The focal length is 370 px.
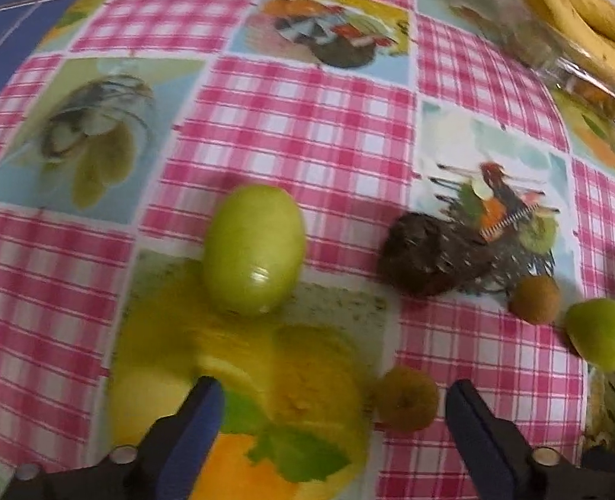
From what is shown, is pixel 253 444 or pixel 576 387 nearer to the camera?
pixel 253 444

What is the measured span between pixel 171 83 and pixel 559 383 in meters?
0.279

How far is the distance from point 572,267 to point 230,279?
0.648 feet

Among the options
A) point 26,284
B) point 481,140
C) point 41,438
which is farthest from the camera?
point 481,140

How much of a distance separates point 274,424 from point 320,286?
0.202 ft

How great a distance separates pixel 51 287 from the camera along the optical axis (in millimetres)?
140

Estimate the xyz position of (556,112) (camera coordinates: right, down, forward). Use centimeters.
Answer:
(19.7, -11.7, 22.9)

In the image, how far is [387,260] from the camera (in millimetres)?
147

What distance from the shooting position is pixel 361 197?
17.6 centimetres

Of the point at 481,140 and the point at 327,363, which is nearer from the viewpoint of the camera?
the point at 327,363

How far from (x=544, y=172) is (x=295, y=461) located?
225 mm

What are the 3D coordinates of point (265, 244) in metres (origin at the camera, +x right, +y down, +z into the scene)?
(-0.014, -0.002, 0.126)

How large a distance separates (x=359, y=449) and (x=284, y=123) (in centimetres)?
16.3

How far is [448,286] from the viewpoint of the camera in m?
0.144

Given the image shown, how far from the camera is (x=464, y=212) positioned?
0.182m

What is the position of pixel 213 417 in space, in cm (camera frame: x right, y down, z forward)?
(-2.7, 4.6, 9.2)

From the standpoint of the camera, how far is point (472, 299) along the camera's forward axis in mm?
164

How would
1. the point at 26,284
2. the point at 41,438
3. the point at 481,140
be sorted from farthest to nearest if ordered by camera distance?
the point at 481,140
the point at 26,284
the point at 41,438

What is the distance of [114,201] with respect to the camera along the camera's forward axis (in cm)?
15.9

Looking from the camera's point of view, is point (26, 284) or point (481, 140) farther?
point (481, 140)

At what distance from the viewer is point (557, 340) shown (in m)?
0.163

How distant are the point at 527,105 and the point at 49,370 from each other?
0.337m

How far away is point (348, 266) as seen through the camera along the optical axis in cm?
16.2
